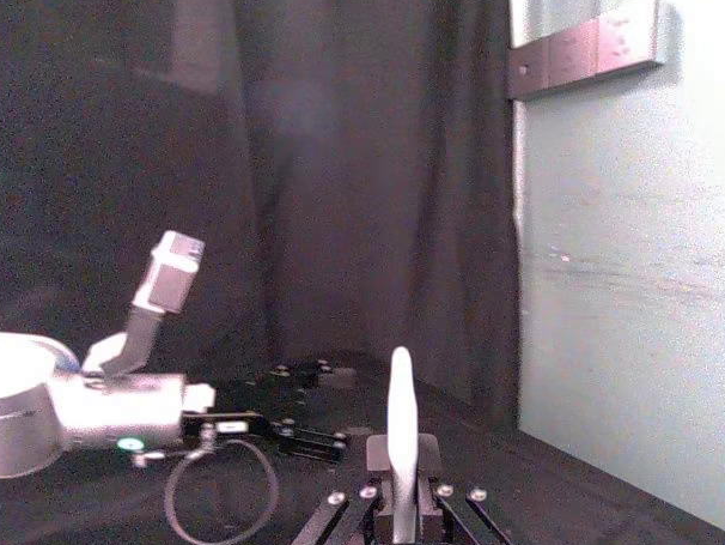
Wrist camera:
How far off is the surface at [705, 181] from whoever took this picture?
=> 62.9 cm.
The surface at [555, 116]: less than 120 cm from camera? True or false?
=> True.
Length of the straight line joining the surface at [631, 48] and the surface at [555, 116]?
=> 16.7 cm.
